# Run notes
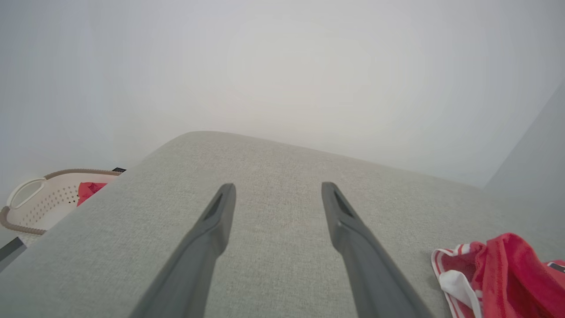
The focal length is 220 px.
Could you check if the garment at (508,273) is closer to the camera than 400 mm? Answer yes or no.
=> Yes.
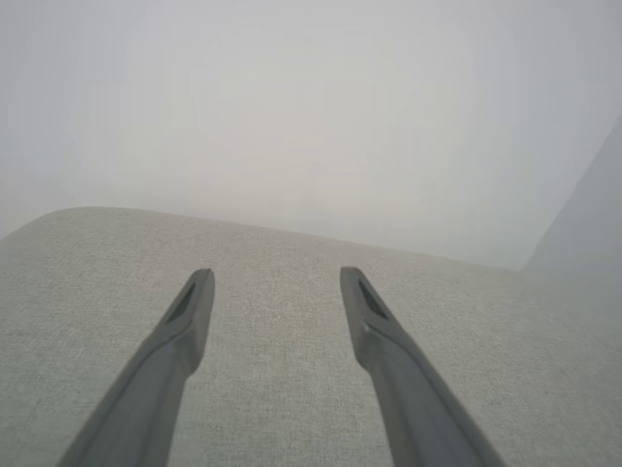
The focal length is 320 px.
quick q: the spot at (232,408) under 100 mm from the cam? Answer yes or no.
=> No.
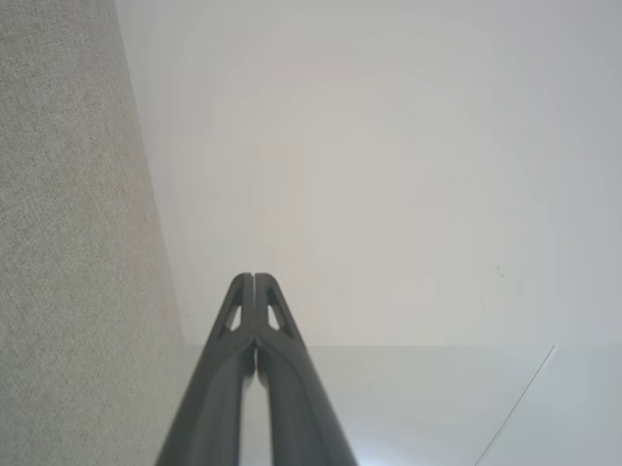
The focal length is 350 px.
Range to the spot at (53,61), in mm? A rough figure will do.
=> 192 mm.
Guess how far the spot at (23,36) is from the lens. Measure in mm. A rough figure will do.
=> 164 mm.
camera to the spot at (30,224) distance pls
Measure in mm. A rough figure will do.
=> 171 mm.
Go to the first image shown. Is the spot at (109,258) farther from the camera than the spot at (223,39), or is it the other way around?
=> The spot at (223,39).
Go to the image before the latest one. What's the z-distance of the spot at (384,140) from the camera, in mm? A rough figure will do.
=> 630 mm.
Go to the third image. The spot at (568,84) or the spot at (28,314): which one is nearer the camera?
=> The spot at (28,314).
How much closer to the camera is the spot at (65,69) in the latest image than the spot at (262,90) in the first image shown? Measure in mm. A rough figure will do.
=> 468 mm.
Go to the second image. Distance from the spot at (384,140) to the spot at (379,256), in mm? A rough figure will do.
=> 282 mm.
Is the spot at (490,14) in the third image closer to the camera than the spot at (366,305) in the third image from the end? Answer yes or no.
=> No.
